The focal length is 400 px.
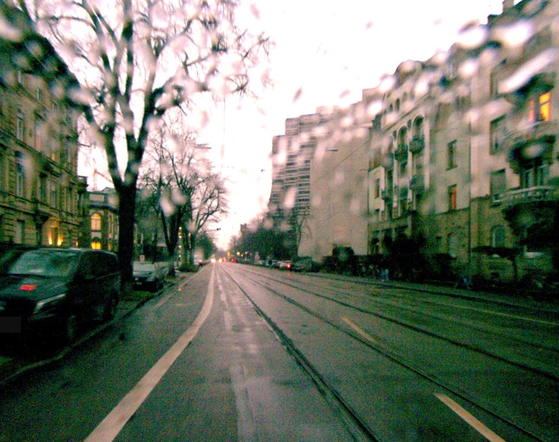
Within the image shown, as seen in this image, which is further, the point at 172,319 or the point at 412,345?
the point at 172,319

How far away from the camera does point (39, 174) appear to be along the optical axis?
96.9 ft

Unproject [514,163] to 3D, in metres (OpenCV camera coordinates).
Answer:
(13.86, -3.23, 25.68)

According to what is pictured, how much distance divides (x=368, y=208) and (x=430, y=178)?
2072 centimetres

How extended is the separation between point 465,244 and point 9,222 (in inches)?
1251

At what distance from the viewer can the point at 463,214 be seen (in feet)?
104

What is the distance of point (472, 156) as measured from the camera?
3095 centimetres

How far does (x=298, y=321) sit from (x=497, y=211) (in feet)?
74.7

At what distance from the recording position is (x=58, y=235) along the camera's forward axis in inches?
1328

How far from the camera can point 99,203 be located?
49.1 m

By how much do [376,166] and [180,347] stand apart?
145 ft

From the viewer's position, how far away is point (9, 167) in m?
25.3

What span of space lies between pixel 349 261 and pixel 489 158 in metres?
14.3

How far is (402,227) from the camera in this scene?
1447 inches

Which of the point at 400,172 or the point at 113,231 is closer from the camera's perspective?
the point at 400,172

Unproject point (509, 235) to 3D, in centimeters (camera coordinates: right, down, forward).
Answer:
(1442, 102, 2690)

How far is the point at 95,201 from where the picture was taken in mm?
48831

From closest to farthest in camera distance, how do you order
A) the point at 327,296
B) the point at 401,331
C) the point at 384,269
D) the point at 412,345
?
the point at 412,345, the point at 401,331, the point at 327,296, the point at 384,269

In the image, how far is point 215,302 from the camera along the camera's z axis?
588 inches

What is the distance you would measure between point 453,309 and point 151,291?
13.4 metres

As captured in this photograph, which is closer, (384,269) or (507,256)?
(507,256)

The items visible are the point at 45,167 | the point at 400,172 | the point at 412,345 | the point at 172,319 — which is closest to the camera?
the point at 412,345

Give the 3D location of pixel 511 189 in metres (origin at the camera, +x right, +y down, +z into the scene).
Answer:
(14.05, -1.74, 26.22)
